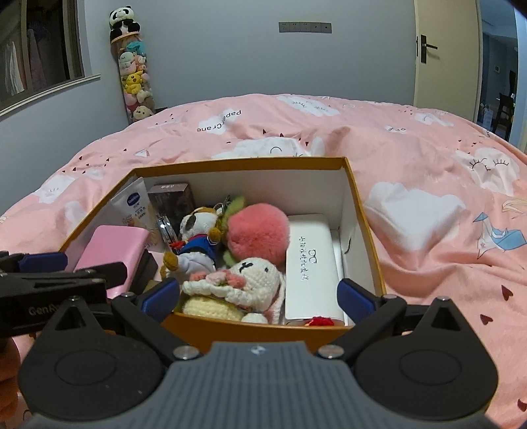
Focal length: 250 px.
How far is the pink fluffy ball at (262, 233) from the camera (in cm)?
29.4
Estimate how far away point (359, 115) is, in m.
0.845
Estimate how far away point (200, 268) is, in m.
0.246
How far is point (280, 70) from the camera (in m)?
1.771
